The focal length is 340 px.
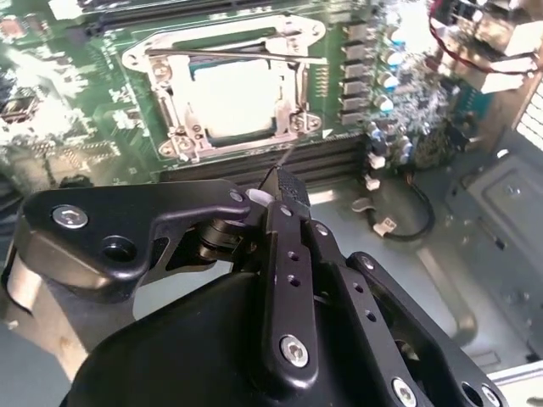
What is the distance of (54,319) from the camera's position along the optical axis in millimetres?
65

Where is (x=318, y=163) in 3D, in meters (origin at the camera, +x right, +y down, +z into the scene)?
(0.033, -0.028, 0.235)

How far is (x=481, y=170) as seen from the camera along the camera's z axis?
21.8 cm

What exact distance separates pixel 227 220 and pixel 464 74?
0.593 ft

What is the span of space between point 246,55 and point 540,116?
166 mm

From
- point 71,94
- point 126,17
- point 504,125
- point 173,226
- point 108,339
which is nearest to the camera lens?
point 108,339

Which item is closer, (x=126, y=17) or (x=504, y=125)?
(x=126, y=17)

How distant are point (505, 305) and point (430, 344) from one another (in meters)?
0.133

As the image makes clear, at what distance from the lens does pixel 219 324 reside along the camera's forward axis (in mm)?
70

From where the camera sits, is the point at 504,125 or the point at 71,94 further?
the point at 504,125

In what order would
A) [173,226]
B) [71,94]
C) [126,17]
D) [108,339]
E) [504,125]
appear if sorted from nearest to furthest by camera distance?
[108,339], [173,226], [126,17], [71,94], [504,125]

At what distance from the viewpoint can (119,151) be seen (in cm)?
20.1

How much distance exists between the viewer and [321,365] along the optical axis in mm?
70

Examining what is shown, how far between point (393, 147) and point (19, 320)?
0.231m

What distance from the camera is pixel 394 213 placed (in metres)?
0.240

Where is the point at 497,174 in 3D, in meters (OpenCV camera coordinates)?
(0.139, -0.018, 0.204)

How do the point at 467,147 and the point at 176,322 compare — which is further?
the point at 467,147

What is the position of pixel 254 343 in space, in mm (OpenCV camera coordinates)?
(-3, 28, 66)

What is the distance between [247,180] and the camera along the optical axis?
0.234 m

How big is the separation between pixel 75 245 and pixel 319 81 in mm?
166

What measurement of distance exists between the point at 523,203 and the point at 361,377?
17.6cm

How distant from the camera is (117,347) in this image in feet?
0.181

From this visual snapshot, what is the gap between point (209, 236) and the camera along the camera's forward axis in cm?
10.6
